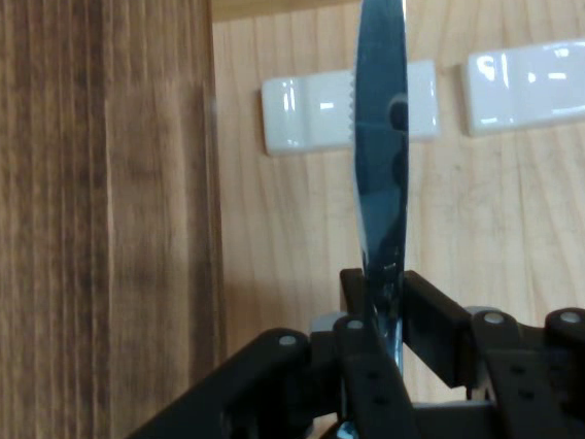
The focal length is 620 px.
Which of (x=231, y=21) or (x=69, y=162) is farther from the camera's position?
(x=231, y=21)

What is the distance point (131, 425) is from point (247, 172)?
0.172m

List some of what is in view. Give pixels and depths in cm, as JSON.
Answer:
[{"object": "drawer floor", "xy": [299, 250], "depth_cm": 37.9}, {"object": "knife", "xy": [381, 137], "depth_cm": 16.9}]

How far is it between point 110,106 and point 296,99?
0.118 meters

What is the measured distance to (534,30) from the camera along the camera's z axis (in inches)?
14.73

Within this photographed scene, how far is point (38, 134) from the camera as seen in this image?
298mm

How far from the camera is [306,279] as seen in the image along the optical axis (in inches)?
14.85

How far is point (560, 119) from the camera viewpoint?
355 millimetres

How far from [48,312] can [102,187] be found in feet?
0.204

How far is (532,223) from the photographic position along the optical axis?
362 millimetres

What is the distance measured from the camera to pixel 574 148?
363mm

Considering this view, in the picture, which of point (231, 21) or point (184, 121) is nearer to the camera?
point (184, 121)

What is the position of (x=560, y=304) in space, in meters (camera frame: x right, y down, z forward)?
(0.153, 0.049, 0.359)

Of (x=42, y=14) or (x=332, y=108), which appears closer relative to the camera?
(x=42, y=14)

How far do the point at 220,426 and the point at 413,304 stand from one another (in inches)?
3.22

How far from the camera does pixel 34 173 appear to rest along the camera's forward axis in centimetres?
29.6

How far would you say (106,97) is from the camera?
0.296m

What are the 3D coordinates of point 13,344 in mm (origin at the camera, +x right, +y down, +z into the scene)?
(-127, 57, 285)
